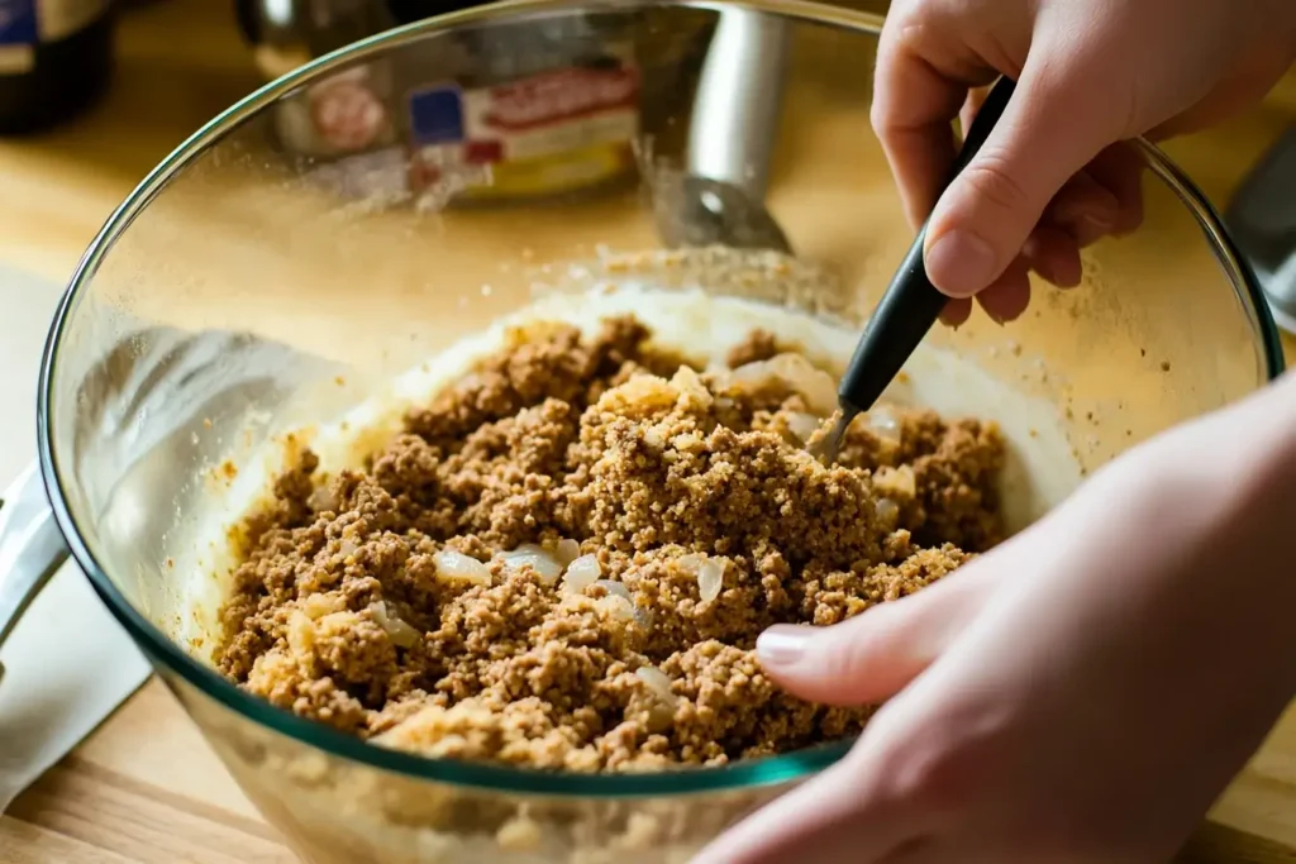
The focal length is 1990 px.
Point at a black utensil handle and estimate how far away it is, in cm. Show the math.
Pixel: (910, 287)
Endpoints: (856, 410), (1006, 77)
Span in pixels = √((1006 - 856)² + (410 - 77)²) = 365 px
Physical span ≈ 8.5 cm
Distance = focal length · physical span / span in pixels = 1990 · 8.5 / 365 = 46.3 cm
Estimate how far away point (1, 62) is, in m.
0.61
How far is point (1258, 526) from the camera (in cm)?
34.0
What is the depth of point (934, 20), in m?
0.46
